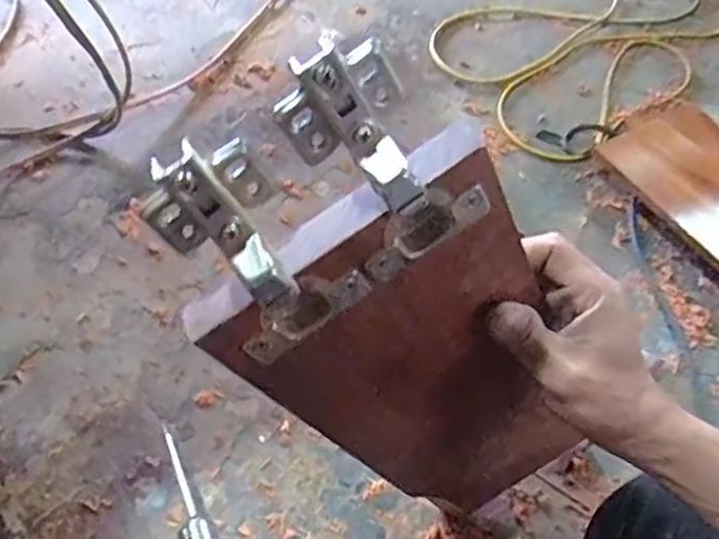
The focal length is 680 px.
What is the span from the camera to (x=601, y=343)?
38.2 centimetres

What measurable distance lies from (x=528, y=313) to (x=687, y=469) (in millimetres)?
129

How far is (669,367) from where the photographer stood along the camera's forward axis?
28.12 inches

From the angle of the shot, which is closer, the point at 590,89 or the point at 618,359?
the point at 618,359

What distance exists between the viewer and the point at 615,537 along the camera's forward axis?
19.85 inches

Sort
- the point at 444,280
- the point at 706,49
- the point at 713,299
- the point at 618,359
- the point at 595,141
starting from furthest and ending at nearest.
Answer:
the point at 706,49, the point at 595,141, the point at 713,299, the point at 618,359, the point at 444,280

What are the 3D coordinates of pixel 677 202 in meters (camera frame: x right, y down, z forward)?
(0.369, -0.079, 0.793)

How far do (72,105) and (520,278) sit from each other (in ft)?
2.480

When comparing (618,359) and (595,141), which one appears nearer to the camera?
(618,359)

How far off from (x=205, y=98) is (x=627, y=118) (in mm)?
573

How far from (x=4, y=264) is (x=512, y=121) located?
0.655 m

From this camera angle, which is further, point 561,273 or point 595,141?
point 595,141

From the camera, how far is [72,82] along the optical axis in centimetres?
93.3

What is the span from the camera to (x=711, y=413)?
2.250ft

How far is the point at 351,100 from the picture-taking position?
25.7cm

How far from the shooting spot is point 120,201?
82.9 centimetres

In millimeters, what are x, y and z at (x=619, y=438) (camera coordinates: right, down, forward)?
(147, 95, 390)

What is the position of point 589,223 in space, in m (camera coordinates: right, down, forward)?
(0.280, -0.057, 0.834)

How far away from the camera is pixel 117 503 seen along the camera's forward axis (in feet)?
2.035

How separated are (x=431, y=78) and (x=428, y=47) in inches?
2.54

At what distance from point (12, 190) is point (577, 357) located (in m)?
0.713

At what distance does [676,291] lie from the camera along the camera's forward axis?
767 millimetres

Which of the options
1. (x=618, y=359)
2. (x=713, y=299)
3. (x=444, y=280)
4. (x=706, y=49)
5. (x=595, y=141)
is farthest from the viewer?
(x=706, y=49)
